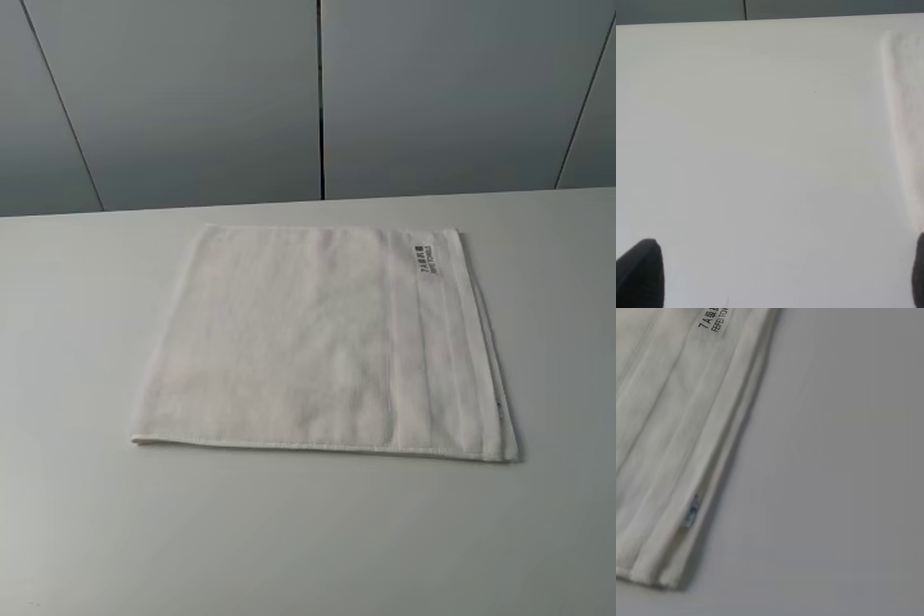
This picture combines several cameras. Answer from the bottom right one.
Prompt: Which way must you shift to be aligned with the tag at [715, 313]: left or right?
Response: Left.

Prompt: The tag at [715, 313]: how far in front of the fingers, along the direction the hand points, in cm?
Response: 44.1 centimeters.

